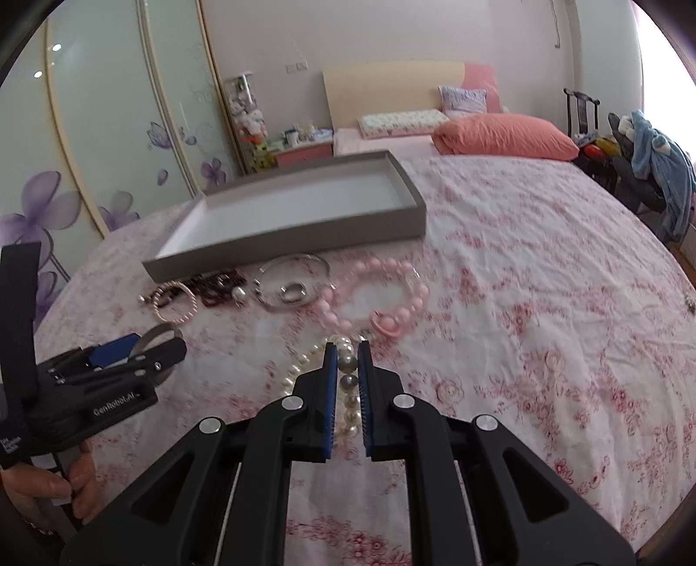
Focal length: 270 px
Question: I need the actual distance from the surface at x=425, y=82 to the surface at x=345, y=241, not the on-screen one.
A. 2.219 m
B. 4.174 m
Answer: A.

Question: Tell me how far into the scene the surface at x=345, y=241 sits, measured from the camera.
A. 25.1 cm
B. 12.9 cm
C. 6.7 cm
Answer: A.

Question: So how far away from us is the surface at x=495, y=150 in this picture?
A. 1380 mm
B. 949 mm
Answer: B.

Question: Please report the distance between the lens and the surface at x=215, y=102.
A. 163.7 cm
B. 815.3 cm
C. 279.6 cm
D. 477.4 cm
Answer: A.

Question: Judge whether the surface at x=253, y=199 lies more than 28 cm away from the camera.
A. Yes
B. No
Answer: A.

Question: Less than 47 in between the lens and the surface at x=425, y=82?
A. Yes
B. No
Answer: B.

